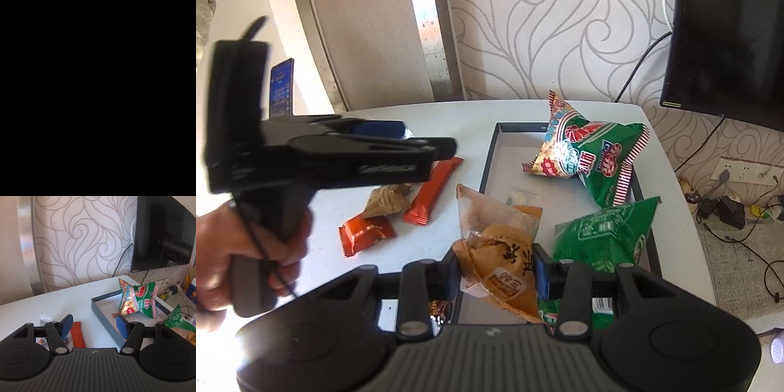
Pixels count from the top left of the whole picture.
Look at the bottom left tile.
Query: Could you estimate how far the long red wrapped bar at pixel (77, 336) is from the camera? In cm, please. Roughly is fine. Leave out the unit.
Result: 24
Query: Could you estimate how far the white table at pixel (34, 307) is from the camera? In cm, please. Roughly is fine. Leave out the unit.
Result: 33
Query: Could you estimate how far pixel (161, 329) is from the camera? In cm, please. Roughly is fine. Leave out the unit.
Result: 8
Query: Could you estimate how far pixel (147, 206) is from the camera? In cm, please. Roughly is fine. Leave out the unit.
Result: 39
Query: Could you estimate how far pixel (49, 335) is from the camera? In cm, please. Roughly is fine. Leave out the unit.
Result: 8
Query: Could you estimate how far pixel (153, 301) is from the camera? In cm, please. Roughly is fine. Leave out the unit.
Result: 31
